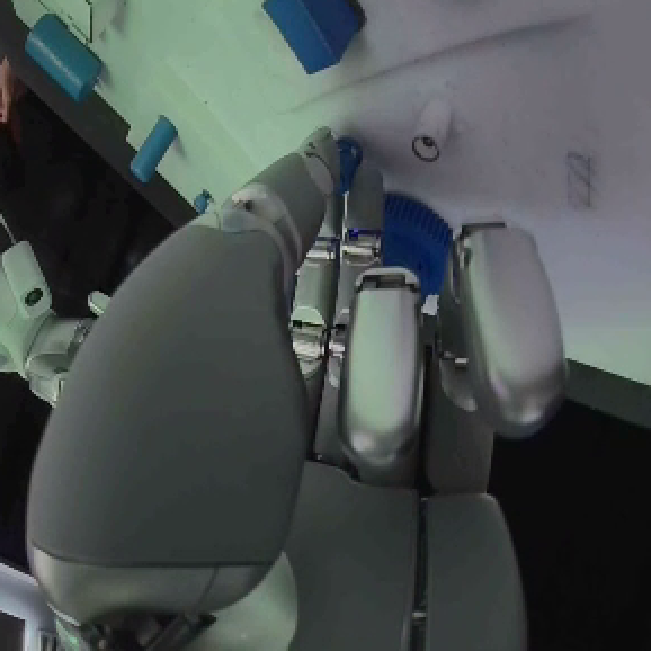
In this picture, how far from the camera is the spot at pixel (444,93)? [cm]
around 8.1 centimeters
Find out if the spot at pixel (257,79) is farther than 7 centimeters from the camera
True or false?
true
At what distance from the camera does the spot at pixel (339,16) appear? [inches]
around 2.4 inches
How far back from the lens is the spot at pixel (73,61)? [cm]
around 12.8 centimeters
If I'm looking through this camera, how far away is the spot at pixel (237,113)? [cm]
around 14.0 centimeters
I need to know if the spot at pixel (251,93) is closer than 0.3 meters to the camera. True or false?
true
